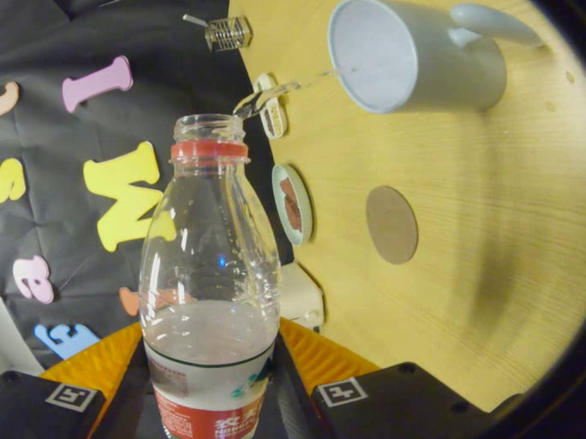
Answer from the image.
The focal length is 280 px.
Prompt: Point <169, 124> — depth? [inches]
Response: Roughly 28.9 in

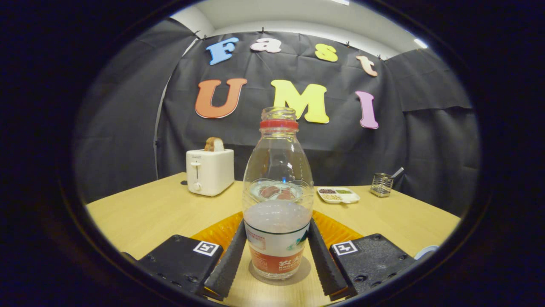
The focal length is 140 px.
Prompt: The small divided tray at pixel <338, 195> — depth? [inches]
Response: Roughly 18.4 in

